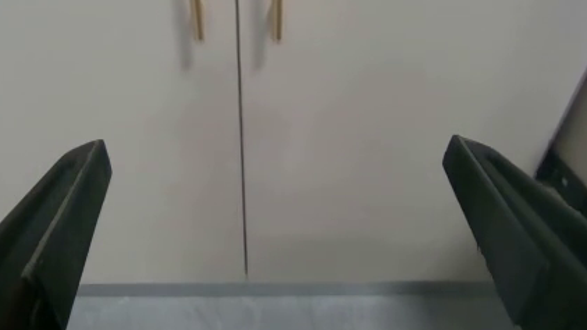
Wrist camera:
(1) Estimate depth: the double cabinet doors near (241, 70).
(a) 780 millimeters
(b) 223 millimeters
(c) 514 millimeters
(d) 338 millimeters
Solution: (c)
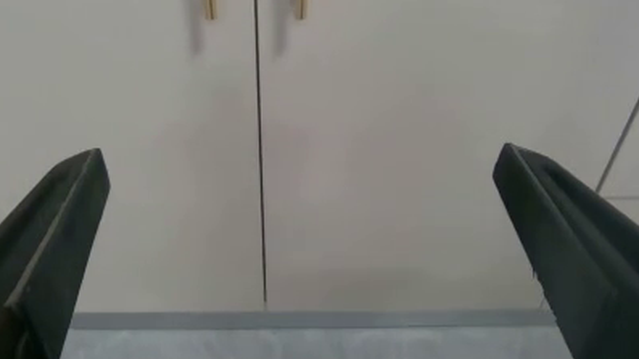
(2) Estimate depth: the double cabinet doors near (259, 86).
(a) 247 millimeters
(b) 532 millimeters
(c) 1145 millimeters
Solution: (b)
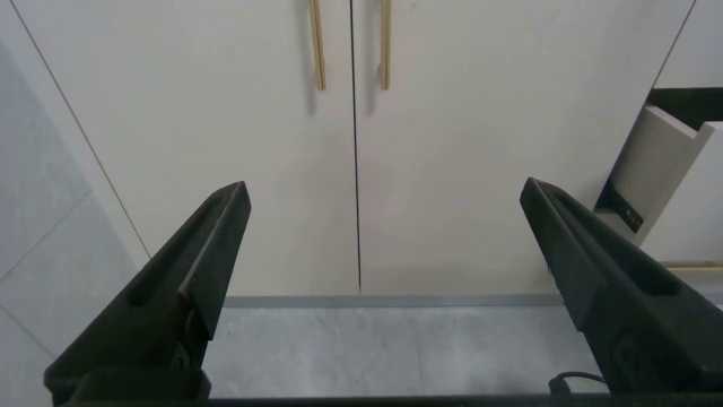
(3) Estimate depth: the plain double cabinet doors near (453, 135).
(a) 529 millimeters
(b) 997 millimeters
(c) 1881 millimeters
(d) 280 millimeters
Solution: (a)
